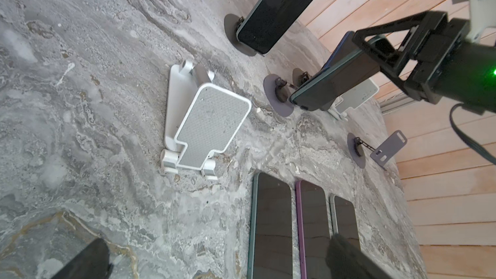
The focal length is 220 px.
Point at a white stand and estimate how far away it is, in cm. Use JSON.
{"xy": [207, 111], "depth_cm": 22.0}
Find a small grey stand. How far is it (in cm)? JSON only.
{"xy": [381, 154], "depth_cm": 51.2}
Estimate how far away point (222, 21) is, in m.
0.400
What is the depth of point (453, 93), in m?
0.239
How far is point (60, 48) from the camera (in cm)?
21.9
